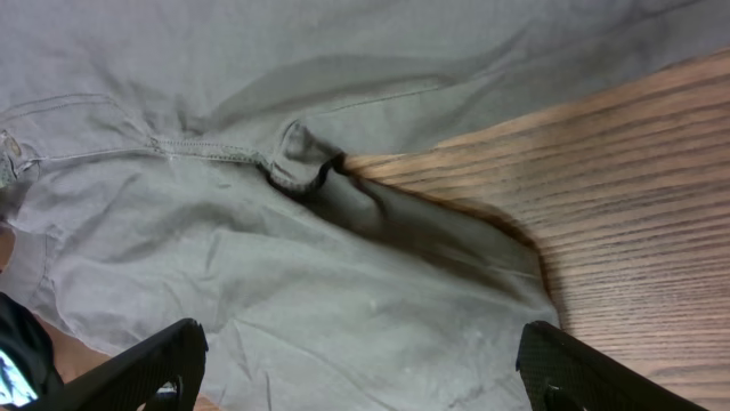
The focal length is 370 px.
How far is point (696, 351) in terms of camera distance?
173mm

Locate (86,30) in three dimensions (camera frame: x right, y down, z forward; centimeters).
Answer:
(-18.6, -11.7, 24.7)

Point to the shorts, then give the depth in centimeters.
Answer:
(456, 274), 19.6 centimeters

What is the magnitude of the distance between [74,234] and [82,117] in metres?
0.126

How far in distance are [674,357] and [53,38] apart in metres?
0.428

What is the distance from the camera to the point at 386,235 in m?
0.207

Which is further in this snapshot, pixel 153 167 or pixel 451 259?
pixel 153 167

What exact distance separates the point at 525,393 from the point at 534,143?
148 millimetres

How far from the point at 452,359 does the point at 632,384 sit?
0.175 meters

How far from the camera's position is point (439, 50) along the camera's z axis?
0.545ft

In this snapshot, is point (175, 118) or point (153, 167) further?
point (153, 167)

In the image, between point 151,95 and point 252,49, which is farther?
point 151,95

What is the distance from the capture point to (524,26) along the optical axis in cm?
15.0

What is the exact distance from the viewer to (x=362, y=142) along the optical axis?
196mm

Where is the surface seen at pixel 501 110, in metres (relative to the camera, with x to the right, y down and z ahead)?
(0.063, -0.042, 0.166)

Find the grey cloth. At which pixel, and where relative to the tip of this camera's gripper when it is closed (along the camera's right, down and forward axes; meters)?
[341, 298], offset (-0.013, 0.026, 0.145)

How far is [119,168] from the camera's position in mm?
281

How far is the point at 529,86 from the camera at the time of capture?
0.517ft

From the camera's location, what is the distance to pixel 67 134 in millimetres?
292
